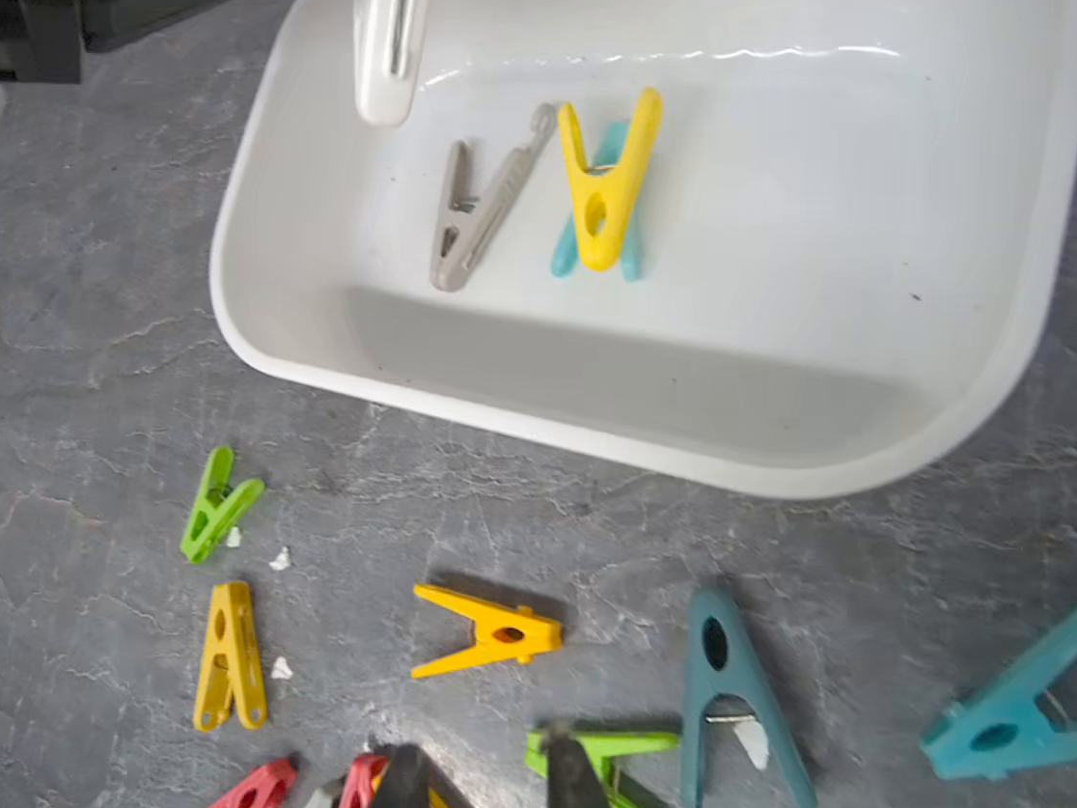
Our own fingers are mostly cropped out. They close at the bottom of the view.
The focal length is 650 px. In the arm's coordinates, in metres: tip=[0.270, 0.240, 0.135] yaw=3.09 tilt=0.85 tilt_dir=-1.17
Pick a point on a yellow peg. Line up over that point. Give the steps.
Yellow peg: at (604, 183)
Going straight down, the gripper lands at: (655, 698)
Offset right in the picture ≈ 0.000 m
Offset up in the picture ≈ 0.151 m
Picture right, in the arm's axes = (cos(yaw), sin(yaw)) = (cos(3.09), sin(3.09)) = (-0.999, 0.052)
Picture up, in the arm's axes = (-sin(yaw), cos(yaw)) = (-0.052, -0.999)
Move = offset right × picture right + offset up × picture up = 0.000 × (-0.999, 0.052) + 0.151 × (-0.052, -0.999) = (-0.008, -0.151) m
New position = tip + move = (0.270, 0.240) + (-0.008, -0.151) = (0.262, 0.089) m
Distance to move = √((-0.008)² + (-0.151)²) = 0.151 m
Lined up to begin with (within 0.02 m)? 0.151 ≥ 0.02, so no
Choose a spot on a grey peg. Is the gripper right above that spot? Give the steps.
Grey peg: at (477, 217)
Going straight down, the gripper lands at: (655, 698)
Offset right in the picture ≈ -0.053 m
Offset up in the picture ≈ 0.161 m
Picture right, in the arm's axes = (cos(yaw), sin(yaw)) = (cos(3.09), sin(3.09)) = (-0.999, 0.052)
Picture up, in the arm's axes = (-sin(yaw), cos(yaw)) = (-0.052, -0.999)
Move = offset right × picture right + offset up × picture up = -0.053 × (-0.999, 0.052) + 0.161 × (-0.052, -0.999) = (0.045, -0.164) m
New position = tip + move = (0.270, 0.240) + (0.045, -0.164) = (0.315, 0.076) m
Distance to move = √(0.045² + (-0.164)²) = 0.170 m
Lined up (within 0.02 m)? 0.170 ≥ 0.02, so no
